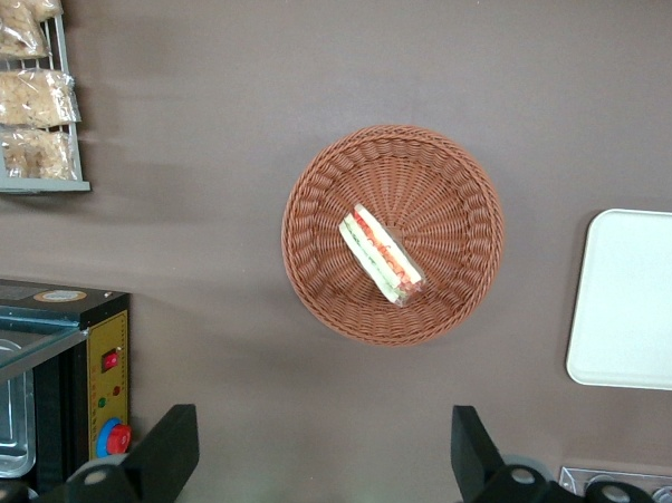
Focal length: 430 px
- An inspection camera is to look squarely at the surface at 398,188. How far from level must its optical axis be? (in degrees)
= 89
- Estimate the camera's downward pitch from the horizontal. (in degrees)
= 81
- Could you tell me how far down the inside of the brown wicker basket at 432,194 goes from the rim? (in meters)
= 0.044
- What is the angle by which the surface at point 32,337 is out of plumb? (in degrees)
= 1
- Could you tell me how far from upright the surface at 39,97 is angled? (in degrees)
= 87
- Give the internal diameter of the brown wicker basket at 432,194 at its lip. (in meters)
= 0.274
